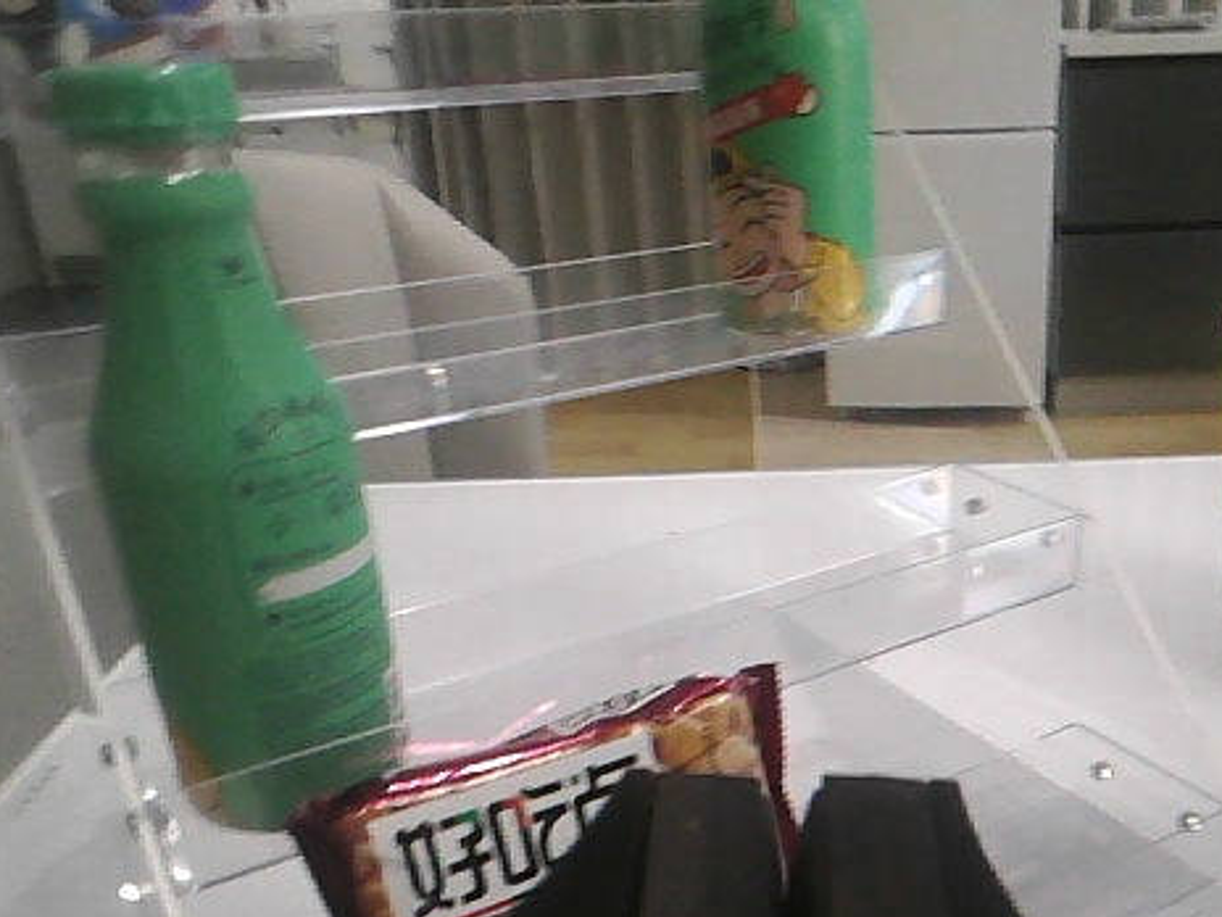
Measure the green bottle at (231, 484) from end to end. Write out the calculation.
Physical size ≈ 18.7 cm
Edge pixels: (114, 64), (318, 792)
Apparent size = √((318 - 114)² + (792 - 64)²) = 756 px
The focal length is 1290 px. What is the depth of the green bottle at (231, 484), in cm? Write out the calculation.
Distance = focal length × physical size / apparent size = 1290 × 18.7 / 756 = 31.9 cm
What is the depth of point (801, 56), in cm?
46.9
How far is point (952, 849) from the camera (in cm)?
10.2
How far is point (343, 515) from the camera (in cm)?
35.1
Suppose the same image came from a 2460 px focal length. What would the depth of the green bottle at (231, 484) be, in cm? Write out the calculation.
Distance = focal length × physical size / apparent size = 2460 × 18.7 / 756 = 60.8 cm
